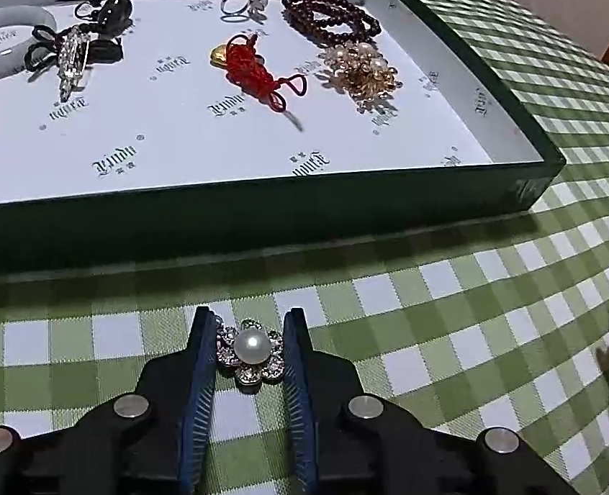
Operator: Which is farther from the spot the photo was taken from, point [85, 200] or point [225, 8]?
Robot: Point [225, 8]
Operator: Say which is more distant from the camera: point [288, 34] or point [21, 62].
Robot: Point [288, 34]
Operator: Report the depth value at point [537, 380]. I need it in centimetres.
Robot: 15 cm
